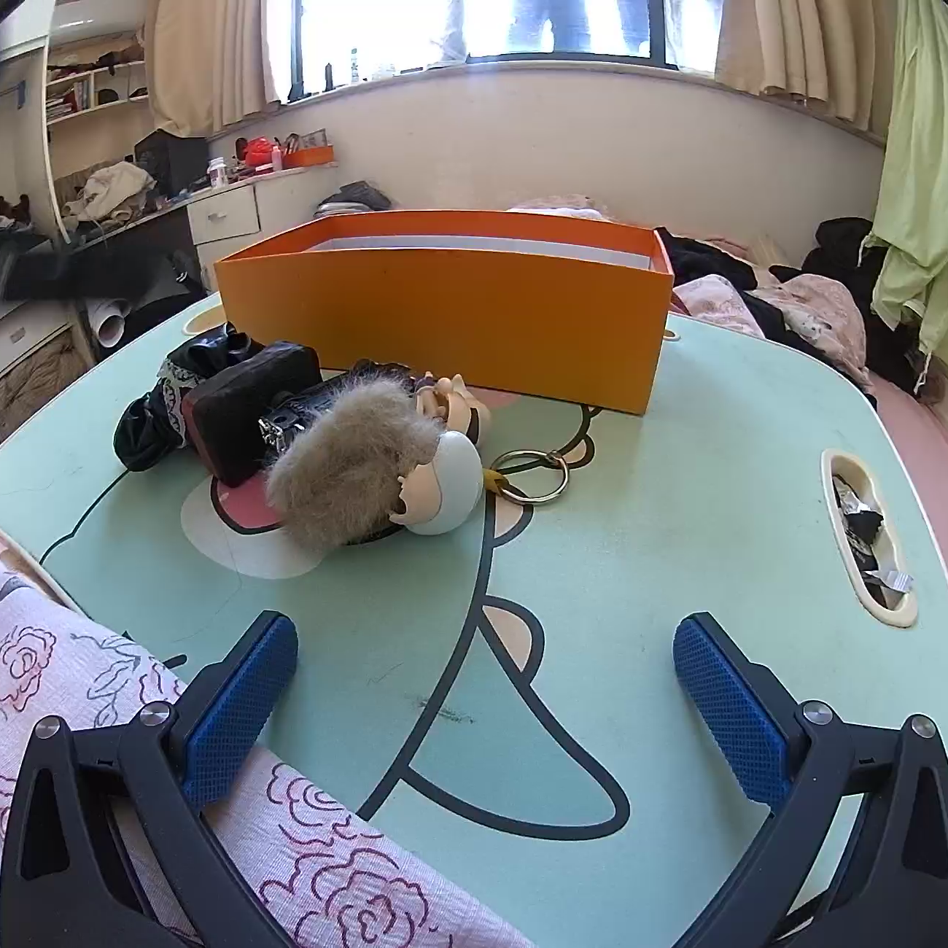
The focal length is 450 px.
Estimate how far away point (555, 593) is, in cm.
13.4
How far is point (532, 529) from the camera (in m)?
0.15
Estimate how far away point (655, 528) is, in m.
0.15
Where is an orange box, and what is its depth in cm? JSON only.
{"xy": [531, 304], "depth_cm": 17.4}
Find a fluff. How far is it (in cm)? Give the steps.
Pixel: (333, 488)
Edges: (308, 427), (395, 507)
Size in the image = sqrt((395 - 308)^2 + (507 - 427)^2) = 118 px
Actual size ≈ 3.6 cm
Depth = focal length * actual size / size in the image = 450 * 3.6 / 118 = 13.7 cm
